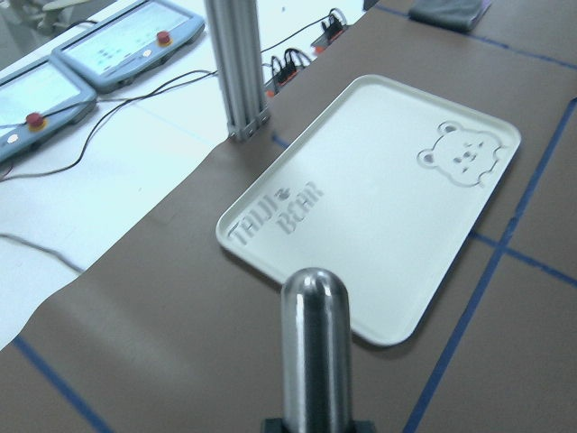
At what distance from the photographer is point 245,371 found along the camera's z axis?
0.429 metres

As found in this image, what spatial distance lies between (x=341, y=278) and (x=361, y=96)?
12.98 inches

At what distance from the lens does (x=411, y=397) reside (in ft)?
1.327

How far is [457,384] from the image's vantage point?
0.408 meters

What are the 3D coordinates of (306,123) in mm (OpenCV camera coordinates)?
(26, -147, 642)

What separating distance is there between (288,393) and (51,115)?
0.848 metres

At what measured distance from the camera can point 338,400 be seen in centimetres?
13.0

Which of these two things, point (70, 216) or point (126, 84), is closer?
point (70, 216)

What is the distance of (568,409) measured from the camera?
1.275 feet

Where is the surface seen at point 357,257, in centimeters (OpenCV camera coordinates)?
(8.1, 4.6, 49.9)

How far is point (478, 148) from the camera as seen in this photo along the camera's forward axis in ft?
1.940

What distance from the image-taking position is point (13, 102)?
83.4 cm

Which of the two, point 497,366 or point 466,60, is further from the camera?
point 466,60

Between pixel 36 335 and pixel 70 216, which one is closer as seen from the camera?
pixel 36 335

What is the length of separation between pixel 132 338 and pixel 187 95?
1.767 feet

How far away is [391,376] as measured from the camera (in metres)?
0.417

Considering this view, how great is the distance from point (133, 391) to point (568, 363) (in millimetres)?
435

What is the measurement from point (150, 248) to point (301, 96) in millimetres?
341

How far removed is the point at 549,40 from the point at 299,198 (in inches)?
21.96

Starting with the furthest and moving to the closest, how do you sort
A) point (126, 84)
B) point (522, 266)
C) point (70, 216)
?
point (126, 84), point (70, 216), point (522, 266)

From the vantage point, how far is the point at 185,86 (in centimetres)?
85.5

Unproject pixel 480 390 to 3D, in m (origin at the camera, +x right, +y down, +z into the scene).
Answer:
(0.185, 0.165, 0.404)

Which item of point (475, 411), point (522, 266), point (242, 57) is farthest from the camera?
point (242, 57)
